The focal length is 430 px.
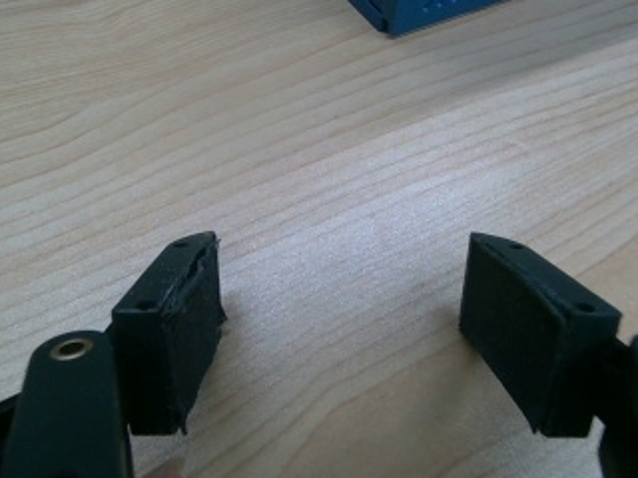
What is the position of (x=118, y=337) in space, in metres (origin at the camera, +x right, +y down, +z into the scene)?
(-0.031, 0.015, 0.065)

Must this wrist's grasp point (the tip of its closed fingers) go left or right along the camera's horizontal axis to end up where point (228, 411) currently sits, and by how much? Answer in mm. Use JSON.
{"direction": "left", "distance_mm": 25}

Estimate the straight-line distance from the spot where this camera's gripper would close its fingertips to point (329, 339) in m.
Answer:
0.019

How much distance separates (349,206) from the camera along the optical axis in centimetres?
12.4

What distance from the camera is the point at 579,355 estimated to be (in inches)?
2.57

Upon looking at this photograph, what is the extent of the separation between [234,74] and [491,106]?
0.290 feet

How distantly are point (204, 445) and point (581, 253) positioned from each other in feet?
0.352

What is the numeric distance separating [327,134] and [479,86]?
0.058m

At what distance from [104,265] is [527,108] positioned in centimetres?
14.0

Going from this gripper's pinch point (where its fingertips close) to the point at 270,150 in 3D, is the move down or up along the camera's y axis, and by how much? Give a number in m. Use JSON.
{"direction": "up", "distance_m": 0.035}

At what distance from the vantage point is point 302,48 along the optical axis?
0.159m

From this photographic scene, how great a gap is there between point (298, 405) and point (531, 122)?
0.115m

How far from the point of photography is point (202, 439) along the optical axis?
3.62 inches

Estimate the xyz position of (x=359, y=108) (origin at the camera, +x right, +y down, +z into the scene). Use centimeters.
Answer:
(1.3, -4.3, 14.4)

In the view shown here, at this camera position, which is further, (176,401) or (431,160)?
(431,160)

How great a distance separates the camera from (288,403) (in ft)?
0.317

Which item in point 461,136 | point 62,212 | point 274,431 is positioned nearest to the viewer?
point 274,431

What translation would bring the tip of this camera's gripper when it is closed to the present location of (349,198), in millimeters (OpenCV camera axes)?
(4, -19, 12)

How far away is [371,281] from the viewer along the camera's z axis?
0.113 m

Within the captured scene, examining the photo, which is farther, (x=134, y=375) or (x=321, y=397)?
(x=321, y=397)

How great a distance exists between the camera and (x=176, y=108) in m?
0.141

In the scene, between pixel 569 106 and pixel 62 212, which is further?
pixel 569 106

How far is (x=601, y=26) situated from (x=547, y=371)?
0.163 m

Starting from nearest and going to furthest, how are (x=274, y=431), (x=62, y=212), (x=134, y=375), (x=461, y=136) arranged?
(x=134, y=375) < (x=274, y=431) < (x=62, y=212) < (x=461, y=136)

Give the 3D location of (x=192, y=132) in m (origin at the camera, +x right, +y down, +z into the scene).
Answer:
(-0.040, -0.034, 0.136)

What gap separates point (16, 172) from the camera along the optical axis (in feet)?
0.412

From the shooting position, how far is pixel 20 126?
13.5 centimetres
